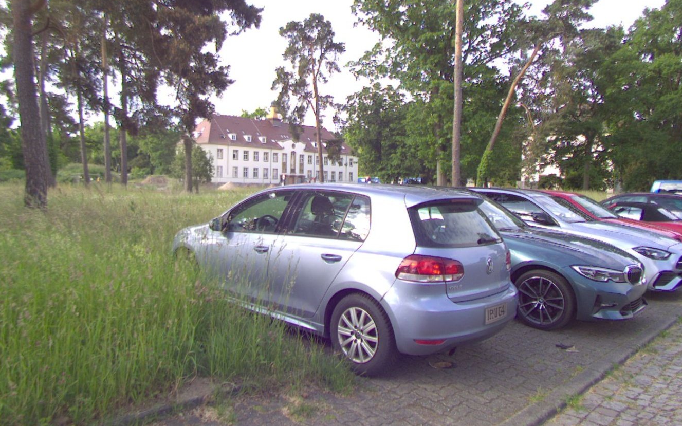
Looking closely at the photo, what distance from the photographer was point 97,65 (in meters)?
11.2

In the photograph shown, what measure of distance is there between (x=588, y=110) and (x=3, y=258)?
215ft

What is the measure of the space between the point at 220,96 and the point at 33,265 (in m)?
6.25

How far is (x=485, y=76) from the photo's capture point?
50.9 m

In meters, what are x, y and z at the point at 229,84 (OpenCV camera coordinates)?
(-2.10, -2.32, 9.37)

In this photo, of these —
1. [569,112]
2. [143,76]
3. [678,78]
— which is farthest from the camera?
[678,78]

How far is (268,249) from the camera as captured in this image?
4.32 meters

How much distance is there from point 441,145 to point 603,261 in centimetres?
5012

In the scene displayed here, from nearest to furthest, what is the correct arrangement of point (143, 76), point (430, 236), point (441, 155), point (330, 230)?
point (430, 236), point (330, 230), point (143, 76), point (441, 155)

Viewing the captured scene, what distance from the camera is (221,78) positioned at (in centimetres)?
899

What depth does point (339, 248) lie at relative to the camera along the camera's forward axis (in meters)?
4.22

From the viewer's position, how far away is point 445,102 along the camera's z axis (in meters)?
50.3

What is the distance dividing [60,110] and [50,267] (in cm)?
794

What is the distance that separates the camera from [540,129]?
166 ft

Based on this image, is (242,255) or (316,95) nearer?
(242,255)

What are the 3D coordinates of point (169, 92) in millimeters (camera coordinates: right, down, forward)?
(-2902, -1963, 8350)

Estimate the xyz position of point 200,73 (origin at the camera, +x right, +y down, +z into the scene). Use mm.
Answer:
(-2509, -2381, 8810)

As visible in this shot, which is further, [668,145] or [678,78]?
[678,78]

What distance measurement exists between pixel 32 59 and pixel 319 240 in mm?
9851

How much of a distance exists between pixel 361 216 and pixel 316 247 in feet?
1.53

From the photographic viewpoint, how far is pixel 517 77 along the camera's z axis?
50.4 metres

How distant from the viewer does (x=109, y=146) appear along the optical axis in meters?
34.8

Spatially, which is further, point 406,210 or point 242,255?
point 242,255
